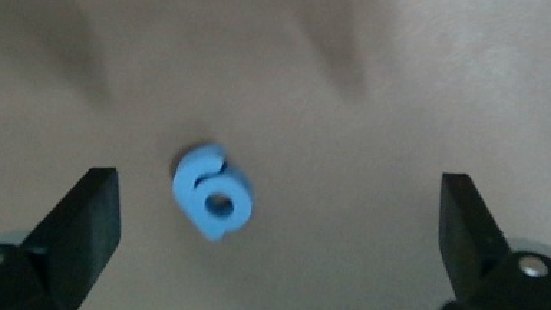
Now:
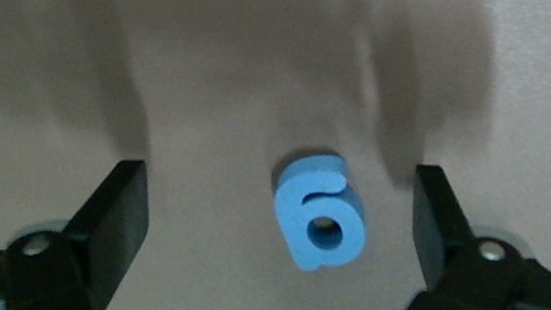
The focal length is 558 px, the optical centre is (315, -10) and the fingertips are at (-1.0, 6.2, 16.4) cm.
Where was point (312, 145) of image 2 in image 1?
[192, 140]
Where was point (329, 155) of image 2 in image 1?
[208, 145]
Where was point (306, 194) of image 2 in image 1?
[196, 178]
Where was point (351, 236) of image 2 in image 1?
[240, 205]
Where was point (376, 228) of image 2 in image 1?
[259, 194]
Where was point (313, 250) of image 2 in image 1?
[214, 222]
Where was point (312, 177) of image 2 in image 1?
[197, 164]
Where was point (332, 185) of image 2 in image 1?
[213, 167]
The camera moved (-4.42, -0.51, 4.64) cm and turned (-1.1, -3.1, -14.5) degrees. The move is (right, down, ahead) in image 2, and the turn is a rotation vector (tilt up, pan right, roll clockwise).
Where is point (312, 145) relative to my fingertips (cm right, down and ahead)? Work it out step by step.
Match in image 1: (192, 140)
Lens distortion: small
Corrected for the turn = (192, 140) rotated by (1.1, 3.1, 14.5) degrees = (192, 96)
Shift in x = 192 - 312 = -120 px
Pixels from centre = 192 - 315 = -123 px
Depth = (focal length · move right - pixels from centre · move ahead) / shift = (558 · (-4.42) - (-123) · 4.64) / (-120) = (-2466.36 - (-570.72)) / (-120) = -1895.64 / (-120) = 15.8 cm
Right of the camera = (x - centre x) · depth / focal length = (312 - 315) · 15.8 / 558 = -0.1 cm
Down from the camera = (y - centre y) · depth / focal length = (145 - (-10)) · 15.8 / 558 = 4.4 cm
Offset = (right, down, depth) - fingertips = (-0.1, 4.4, 15.8) - (-1.0, 6.2, 16.4) = (0.9, -1.8, -0.6) cm
Between the fingers? no
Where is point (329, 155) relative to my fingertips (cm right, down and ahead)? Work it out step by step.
Match in image 1: (208, 145)
Lens distortion: small
Corrected for the turn = (208, 145) rotated by (1.1, 3.1, 14.5) degrees = (206, 105)
Shift in x = 206 - 329 = -123 px
Pixels from centre = 206 - 315 = -109 px
Depth = (focal length · move right - pixels from centre · move ahead) / shift = (558 · (-4.42) - (-109) · 4.64) / (-123) = (-2466.36 - (-505.76)) / (-123) = -1960.6 / (-123) = 15.9 cm
Right of the camera = (x - centre x) · depth / focal length = (329 - 315) · 15.9 / 558 = 0.4 cm
Down from the camera = (y - centre y) · depth / focal length = (155 - (-10)) · 15.9 / 558 = 4.7 cm
Offset = (right, down, depth) - fingertips = (0.4, 4.7, 15.9) - (-1.0, 6.2, 16.4) = (1.4, -1.5, -0.5) cm
Between the fingers? maybe
